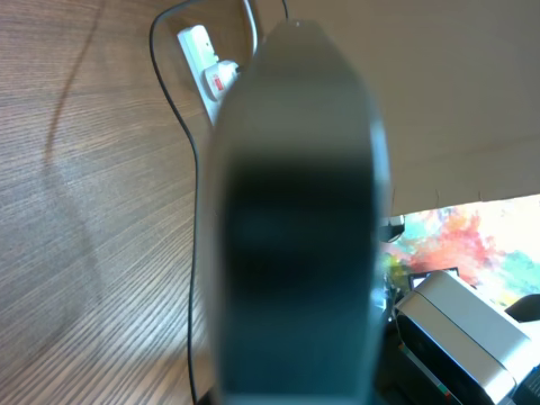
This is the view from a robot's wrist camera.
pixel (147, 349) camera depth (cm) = 38
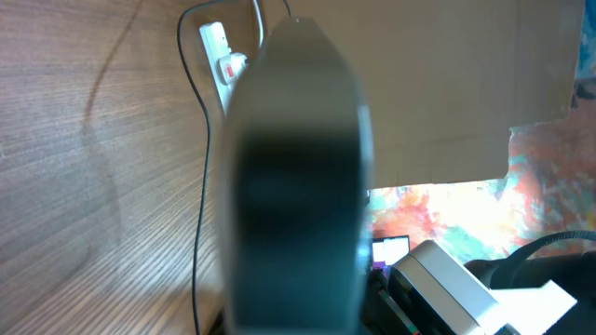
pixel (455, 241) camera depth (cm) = 230
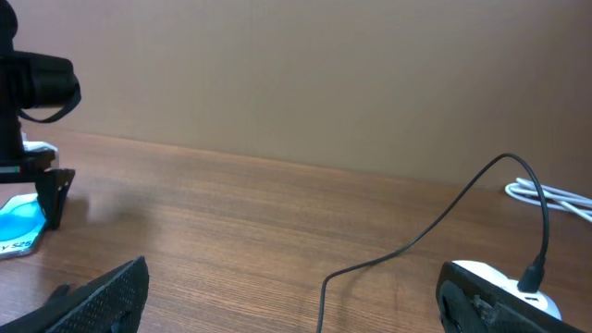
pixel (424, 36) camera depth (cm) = 50
